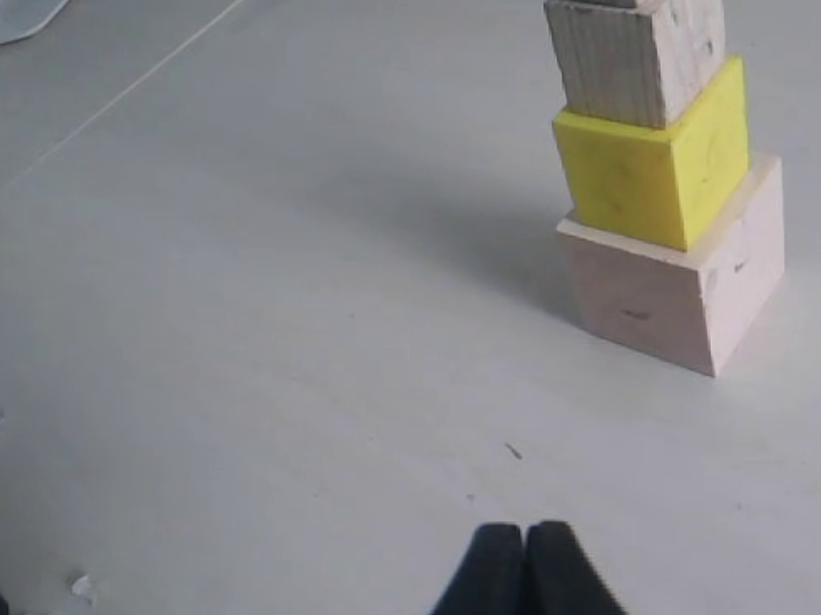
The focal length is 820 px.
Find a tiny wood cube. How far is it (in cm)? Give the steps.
Location: (662, 303)
Edge pixels: (582, 316), (782, 250)
Size in the image = sqrt((782 - 582)**2 + (316 - 250)**2) = 211 px
Actual size ~ 10.8 cm
Depth = focal length * actual size / size in the image = 820 * 10.8 / 211 = 42.0 cm
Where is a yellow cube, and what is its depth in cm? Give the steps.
Location: (656, 186)
Edge pixels: (572, 196), (746, 142)
Size in the image = sqrt((746 - 572)**2 + (196 - 142)**2) = 182 px
Actual size ~ 8.1 cm
Depth = focal length * actual size / size in the image = 820 * 8.1 / 182 = 36.5 cm
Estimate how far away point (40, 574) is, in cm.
46.3
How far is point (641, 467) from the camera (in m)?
0.397
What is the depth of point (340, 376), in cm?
49.4
